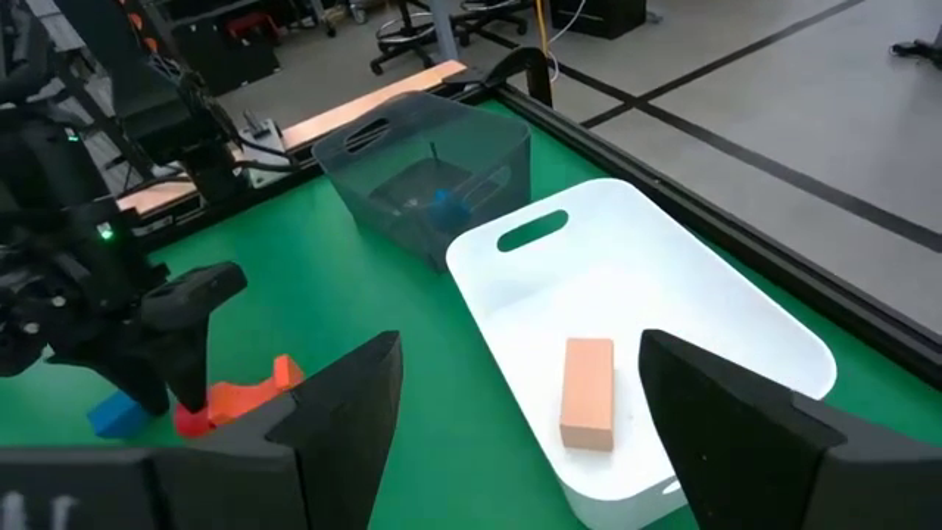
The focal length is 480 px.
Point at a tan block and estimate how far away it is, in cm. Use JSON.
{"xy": [589, 389], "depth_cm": 28.1}
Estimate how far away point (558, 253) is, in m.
0.361
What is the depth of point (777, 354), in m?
0.232
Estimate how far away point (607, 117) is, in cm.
217.9
